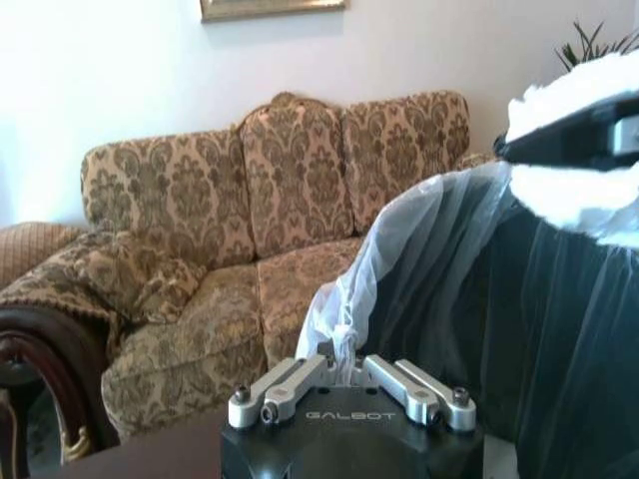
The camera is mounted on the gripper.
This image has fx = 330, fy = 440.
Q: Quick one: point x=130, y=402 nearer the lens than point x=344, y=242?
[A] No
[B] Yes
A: [B] Yes
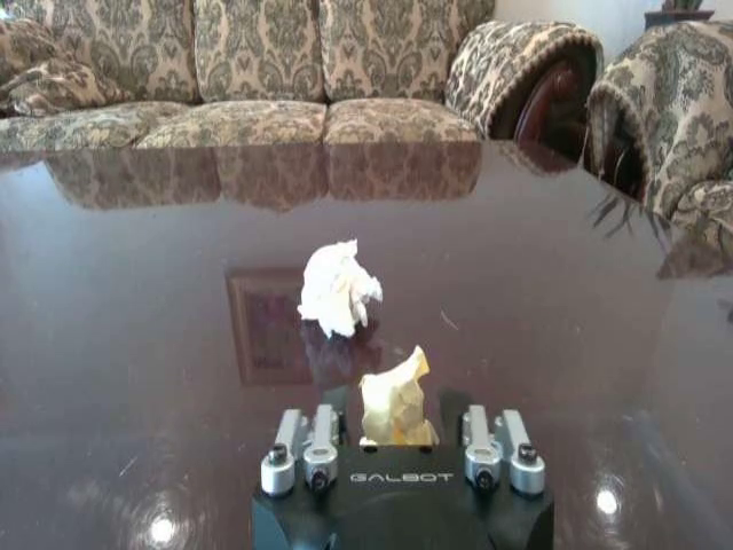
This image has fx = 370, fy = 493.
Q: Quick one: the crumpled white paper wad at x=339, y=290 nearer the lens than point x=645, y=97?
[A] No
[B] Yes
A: [B] Yes
